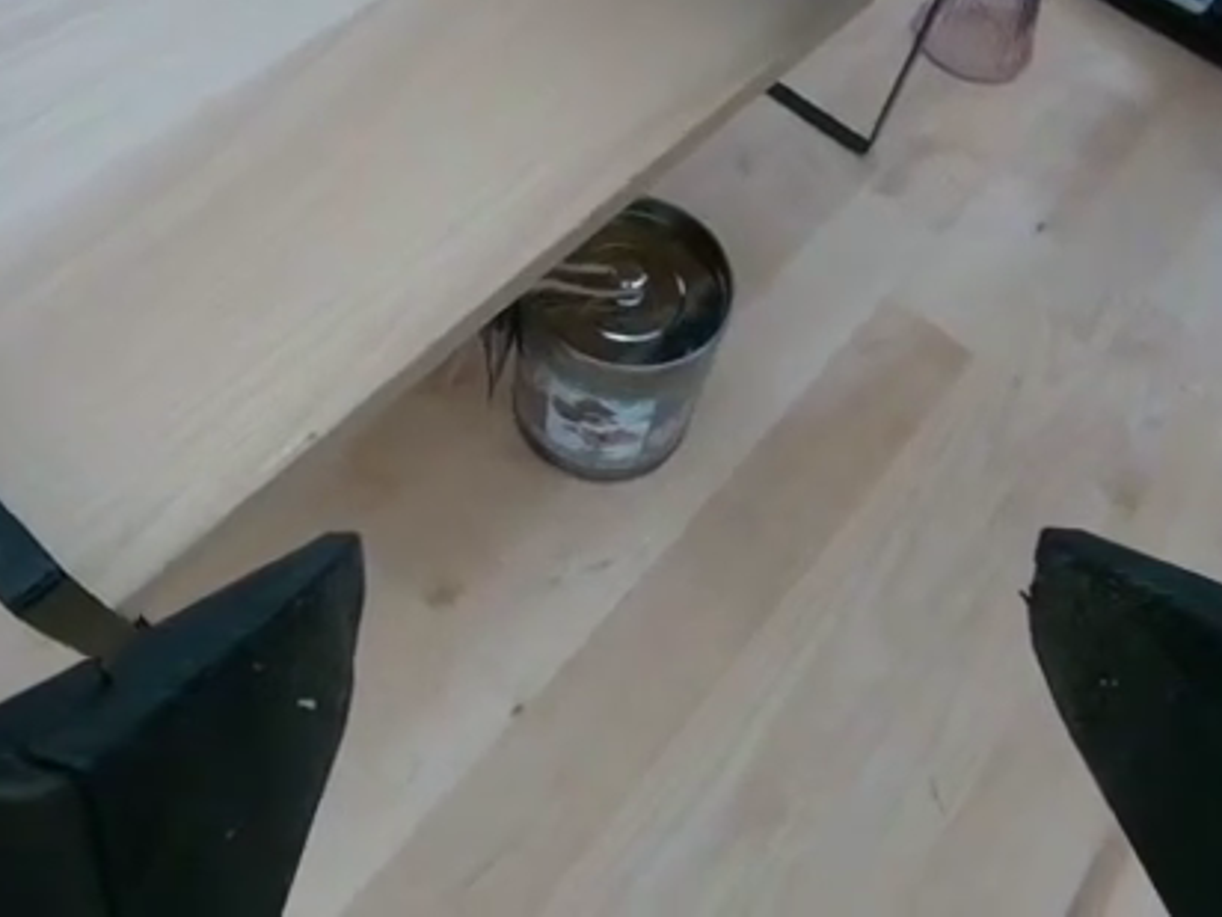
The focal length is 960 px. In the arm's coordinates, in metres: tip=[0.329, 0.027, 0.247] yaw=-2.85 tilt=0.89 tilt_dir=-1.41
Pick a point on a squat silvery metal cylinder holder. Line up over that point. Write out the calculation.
Squat silvery metal cylinder holder: pixel (627, 313)
Going straight down, the gripper lands at: (516, 827)
Error right in the picture: about 0.025 m
Error up in the picture: about 0.153 m
Picture right, in the arm's axes = (cos(yaw), sin(yaw)) = (cos(-2.85), sin(-2.85)) = (-0.958, -0.287)
Picture up, in the arm's axes = (-sin(yaw), cos(yaw)) = (0.287, -0.958)
Move = error right * picture right + error up * picture up = 0.025 * (-0.958, -0.287) + 0.153 * (0.287, -0.958) = (0.020, -0.154) m
Target = tip + move = (0.329, 0.027) + (0.020, -0.154) = (0.349, -0.127) m
Length of the move = sqrt(0.020^2 + (-0.154)^2) = 0.155 m
Lined up already (within 0.02 m)? 0.155 >= 0.02, so no
